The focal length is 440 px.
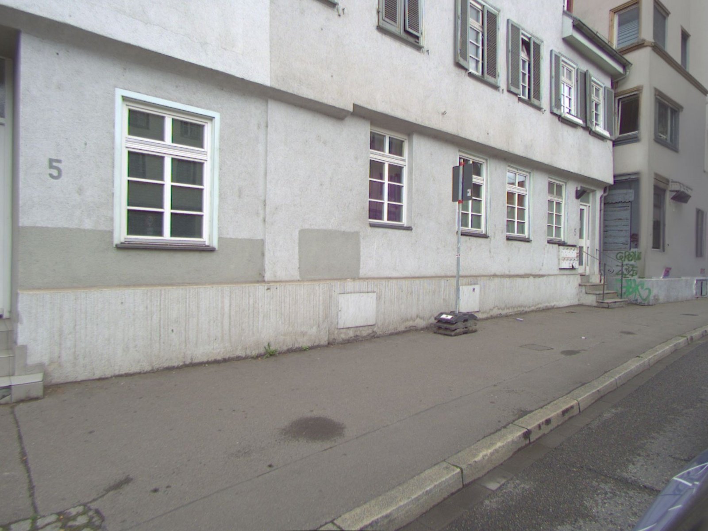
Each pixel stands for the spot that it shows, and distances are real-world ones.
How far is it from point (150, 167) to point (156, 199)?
1.20 feet

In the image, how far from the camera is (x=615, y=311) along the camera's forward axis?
36.7 feet

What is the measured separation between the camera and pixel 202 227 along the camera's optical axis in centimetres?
552

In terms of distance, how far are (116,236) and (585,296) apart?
487 inches

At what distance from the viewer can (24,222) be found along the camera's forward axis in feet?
13.8

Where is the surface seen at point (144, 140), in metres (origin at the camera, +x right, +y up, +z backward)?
(-2.44, 1.41, -5.01)

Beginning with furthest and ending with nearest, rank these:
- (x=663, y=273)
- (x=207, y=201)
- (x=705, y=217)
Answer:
(x=705, y=217)
(x=663, y=273)
(x=207, y=201)

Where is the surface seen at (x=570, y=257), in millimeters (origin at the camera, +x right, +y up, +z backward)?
(5922, 204, -12354)

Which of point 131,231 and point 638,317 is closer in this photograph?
point 131,231

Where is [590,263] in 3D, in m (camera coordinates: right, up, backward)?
(7.27, 0.05, -13.88)

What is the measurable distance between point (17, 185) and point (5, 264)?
997mm

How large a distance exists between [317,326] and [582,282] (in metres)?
9.59

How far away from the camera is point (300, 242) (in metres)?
6.34

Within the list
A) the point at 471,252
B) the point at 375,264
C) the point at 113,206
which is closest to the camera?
the point at 113,206

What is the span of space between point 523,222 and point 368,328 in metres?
5.90

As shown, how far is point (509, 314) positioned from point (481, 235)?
1.94 m

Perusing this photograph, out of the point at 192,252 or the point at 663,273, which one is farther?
the point at 663,273

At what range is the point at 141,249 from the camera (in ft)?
16.2

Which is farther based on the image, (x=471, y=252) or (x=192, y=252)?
(x=471, y=252)

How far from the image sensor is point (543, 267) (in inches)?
452

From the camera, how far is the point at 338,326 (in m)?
6.71

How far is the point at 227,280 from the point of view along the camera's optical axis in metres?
5.63

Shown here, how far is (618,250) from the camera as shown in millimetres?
14493
